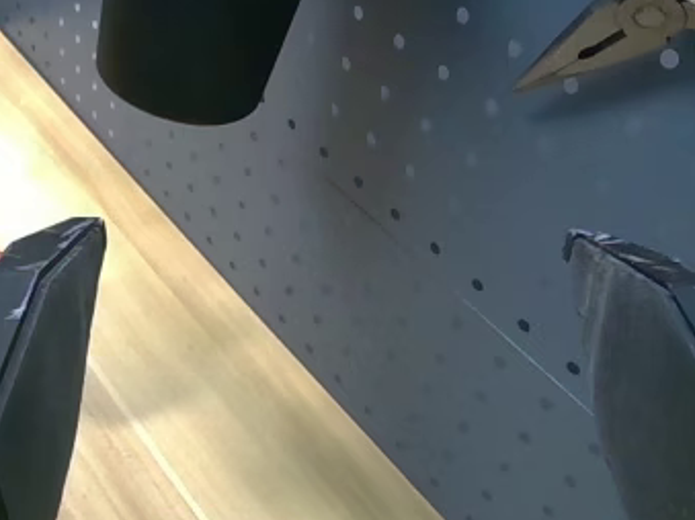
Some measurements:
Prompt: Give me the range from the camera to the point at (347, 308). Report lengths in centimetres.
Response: The camera is 41.3 centimetres from the point at (347, 308).

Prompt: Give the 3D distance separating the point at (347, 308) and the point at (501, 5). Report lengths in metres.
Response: Around 0.182 metres, point to point.

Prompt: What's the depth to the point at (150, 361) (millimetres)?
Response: It's 440 millimetres away.

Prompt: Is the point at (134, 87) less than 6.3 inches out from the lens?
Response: no

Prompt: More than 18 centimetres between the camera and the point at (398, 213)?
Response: yes

